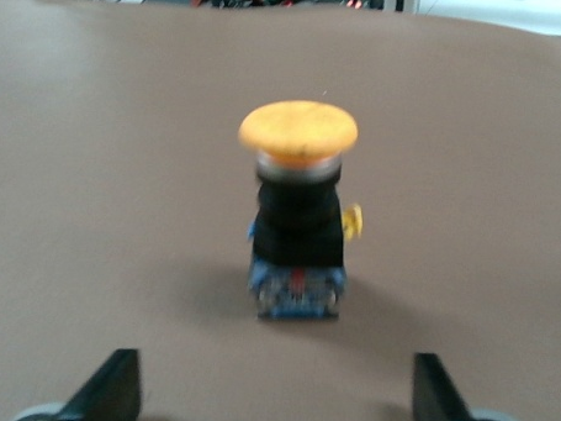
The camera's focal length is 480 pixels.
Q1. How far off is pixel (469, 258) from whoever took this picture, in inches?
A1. 8.3 inches.

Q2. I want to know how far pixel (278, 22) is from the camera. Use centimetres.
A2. 61.1 centimetres.

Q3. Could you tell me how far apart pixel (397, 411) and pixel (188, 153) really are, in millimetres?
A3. 203 millimetres.

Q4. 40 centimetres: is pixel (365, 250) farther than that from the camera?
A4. No.

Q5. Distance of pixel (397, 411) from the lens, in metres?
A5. 0.150 metres.

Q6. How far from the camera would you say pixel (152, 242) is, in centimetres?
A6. 22.5 centimetres.

